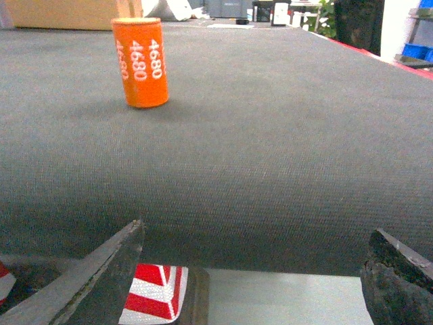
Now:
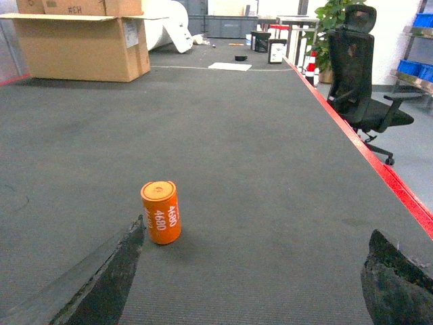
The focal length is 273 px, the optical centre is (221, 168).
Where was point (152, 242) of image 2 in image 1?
[129, 105]
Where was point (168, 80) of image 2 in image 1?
[164, 30]
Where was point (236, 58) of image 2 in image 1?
[237, 22]
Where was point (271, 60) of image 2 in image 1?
[275, 22]
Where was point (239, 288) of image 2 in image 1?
[249, 137]
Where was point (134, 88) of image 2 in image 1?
hidden
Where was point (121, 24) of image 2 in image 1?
out of view
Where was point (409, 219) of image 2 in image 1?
out of view
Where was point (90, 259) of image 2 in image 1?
on the gripper
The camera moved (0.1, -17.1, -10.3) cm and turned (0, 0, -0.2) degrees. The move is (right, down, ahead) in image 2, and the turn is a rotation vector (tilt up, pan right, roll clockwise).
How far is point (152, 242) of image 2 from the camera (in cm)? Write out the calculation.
Match in image 1: (129, 105)
Lens distortion: small
Corrected for the turn = (129, 105) rotated by (0, 0, 0.2) degrees = (129, 105)
Shift in y = 105 - 242 = -137 px
Pixels from centre = 105 - 168 = -63 px
Depth = (focal length × move down - pixels from centre × move ahead) / shift = (273 × (-17.1) - (-63) × (-10.3)) / (-137) = (-4668.3 - 648.9) / (-137) = -5317.2 / (-137) = 38.8 cm
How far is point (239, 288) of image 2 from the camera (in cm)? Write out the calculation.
Match in image 1: (249, 137)
Lens distortion: small
Corrected for the turn = (249, 137) rotated by (0, 0, 0.2) degrees = (249, 137)
Shift in y = 137 - 288 = -151 px
Pixels from centre = 137 - 168 = -31 px
Depth = (focal length × move down - pixels from centre × move ahead) / shift = (273 × (-17.1) - (-31) × (-10.3)) / (-151) = (-4668.3 - 319.3) / (-151) = -4987.6 / (-151) = 33.0 cm
